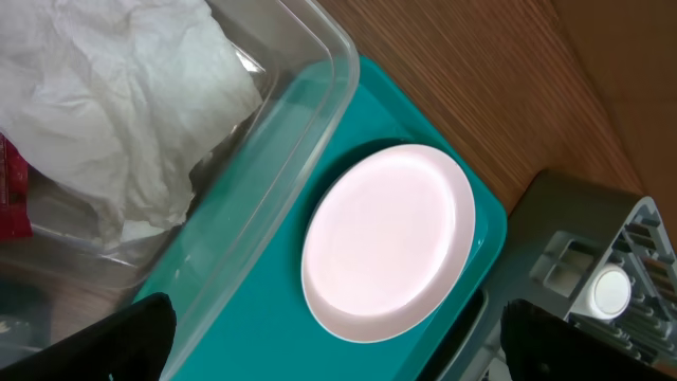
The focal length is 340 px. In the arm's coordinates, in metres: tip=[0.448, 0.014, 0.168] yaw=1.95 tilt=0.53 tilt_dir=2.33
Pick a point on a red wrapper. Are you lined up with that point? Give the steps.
Red wrapper: at (17, 216)
Where the gripper would land: (266, 232)
Error right in the image ≈ -0.100 m
Error up in the image ≈ 0.003 m
Image right, in the arm's axes = (cos(yaw), sin(yaw)) = (cos(1.95), sin(1.95)) = (-0.370, 0.929)
Image up, in the arm's axes = (-sin(yaw), cos(yaw)) = (-0.929, -0.370)
Move = error right × image right + error up × image up = -0.100 × (-0.370, 0.929) + 0.003 × (-0.929, -0.370) = (0.034, -0.094) m
Target = tip + move = (0.448, 0.014) + (0.034, -0.094) = (0.482, -0.080) m
Length of the move = √(0.034² + (-0.094)²) = 0.100 m
Lined up (within 0.02 m)? 0.100 ≥ 0.02, so no
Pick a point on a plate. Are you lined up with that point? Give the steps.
Plate: at (388, 242)
Where the gripper would land: (266, 232)
Error right in the image ≈ 0.144 m
Error up in the image ≈ -0.074 m
Image right, in the arm's axes = (cos(yaw), sin(yaw)) = (cos(1.95), sin(1.95)) = (-0.370, 0.929)
Image up, in the arm's axes = (-sin(yaw), cos(yaw)) = (-0.929, -0.370)
Move = error right × image right + error up × image up = 0.144 × (-0.370, 0.929) + (-0.074) × (-0.929, -0.370) = (0.015, 0.161) m
Target = tip + move = (0.448, 0.014) + (0.015, 0.161) = (0.463, 0.175) m
Length of the move = √(0.015² + 0.161²) = 0.162 m
Lined up (within 0.02 m)? 0.162 ≥ 0.02, so no
